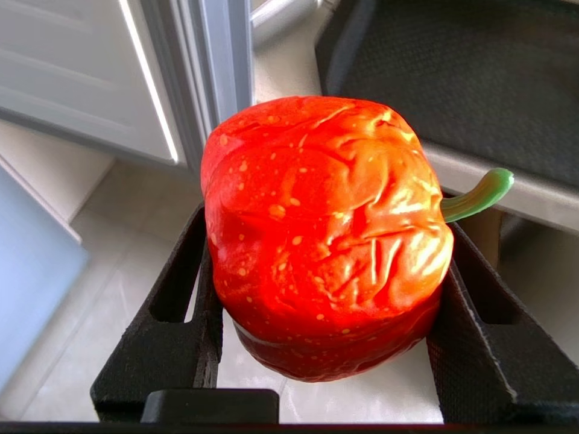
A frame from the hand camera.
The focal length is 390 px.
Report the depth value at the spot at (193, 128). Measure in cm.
34

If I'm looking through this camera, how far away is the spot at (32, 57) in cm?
32

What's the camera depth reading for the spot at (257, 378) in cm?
104

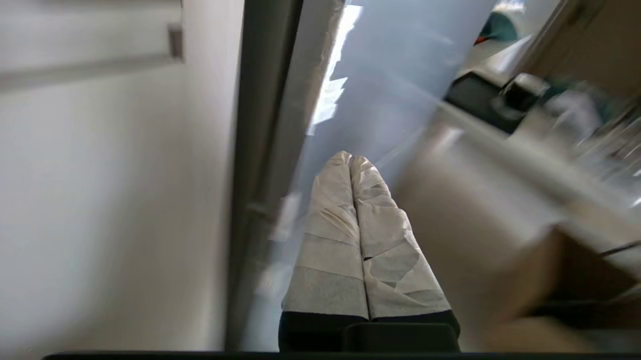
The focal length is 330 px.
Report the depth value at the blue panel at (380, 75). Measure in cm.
42

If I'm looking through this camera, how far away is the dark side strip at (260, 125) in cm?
39

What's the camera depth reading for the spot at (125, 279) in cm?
38

